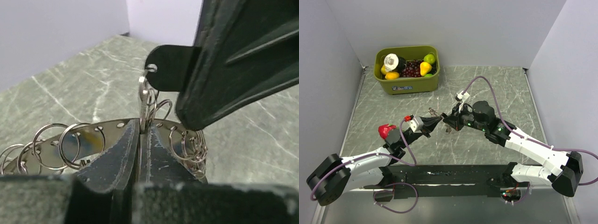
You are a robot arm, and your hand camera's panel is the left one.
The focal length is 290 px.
**How much is the width of the black key at column 167, row 68?
1: 5.0 centimeters
2: 1.1 centimeters
3: 2.3 centimeters
4: 10.6 centimeters**
3: 2.3 centimeters

**At what distance from the camera does the black key at column 167, row 68 appear?
1: 13.6 centimeters
2: 23.4 centimeters
3: 8.0 centimeters
4: 4.6 centimeters**
1: 13.6 centimeters

